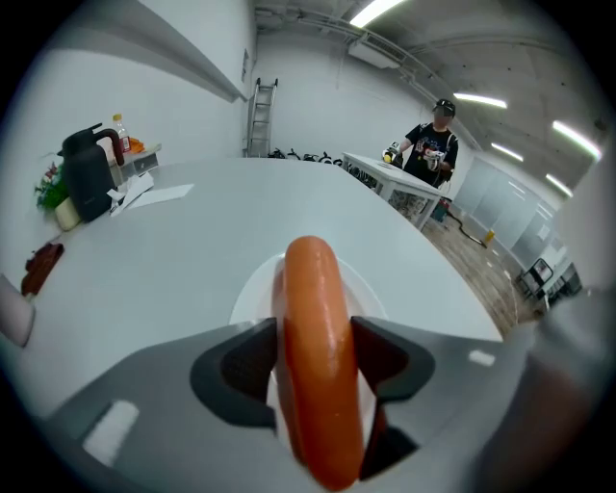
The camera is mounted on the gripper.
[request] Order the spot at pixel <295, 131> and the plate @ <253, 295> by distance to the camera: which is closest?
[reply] The plate @ <253, 295>.
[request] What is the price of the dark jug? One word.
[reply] Unknown
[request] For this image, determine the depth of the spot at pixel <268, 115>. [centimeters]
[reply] 201.4 centimetres.
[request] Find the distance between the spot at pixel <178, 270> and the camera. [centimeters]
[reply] 12.3 centimetres.
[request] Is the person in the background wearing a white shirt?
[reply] No, the person's shirt is black.
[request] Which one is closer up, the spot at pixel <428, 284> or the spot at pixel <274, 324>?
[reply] The spot at pixel <274, 324>.
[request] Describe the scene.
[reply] A gripper holds an orange-red sausage above a white plate on a pale table. A dark jug, some white paper and a plant are on the left, with a ladder against the far wall. In the background, a person in a black shirt and cap stands by another white table in a room with bright ceiling lights.
